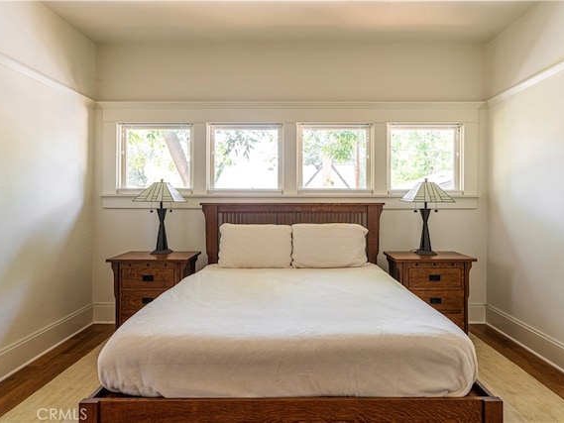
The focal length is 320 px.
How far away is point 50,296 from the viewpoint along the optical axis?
9.40ft

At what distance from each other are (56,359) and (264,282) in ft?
6.05

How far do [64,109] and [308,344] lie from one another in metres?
3.06

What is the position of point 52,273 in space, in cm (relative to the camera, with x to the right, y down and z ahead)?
(-201, 55, 289)

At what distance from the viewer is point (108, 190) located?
3441mm

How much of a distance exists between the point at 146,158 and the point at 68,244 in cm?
111

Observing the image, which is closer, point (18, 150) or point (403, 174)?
point (18, 150)

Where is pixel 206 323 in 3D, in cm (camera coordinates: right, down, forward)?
(-36, 53, 155)

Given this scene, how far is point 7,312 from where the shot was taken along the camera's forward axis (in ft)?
7.99

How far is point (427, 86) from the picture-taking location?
3.34 metres

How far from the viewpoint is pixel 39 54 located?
2730mm

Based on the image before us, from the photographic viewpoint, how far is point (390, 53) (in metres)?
3.33

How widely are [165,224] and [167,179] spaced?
0.48m

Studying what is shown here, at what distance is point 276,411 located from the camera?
1.33 meters

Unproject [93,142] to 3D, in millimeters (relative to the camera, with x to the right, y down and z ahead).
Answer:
(-1968, -725, 3436)

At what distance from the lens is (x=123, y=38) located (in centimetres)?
331

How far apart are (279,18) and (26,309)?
10.5 feet

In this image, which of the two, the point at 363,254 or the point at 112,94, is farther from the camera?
the point at 112,94

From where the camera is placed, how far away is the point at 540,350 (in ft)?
8.46

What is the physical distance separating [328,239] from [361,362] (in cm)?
156

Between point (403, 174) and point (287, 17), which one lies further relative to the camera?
point (403, 174)
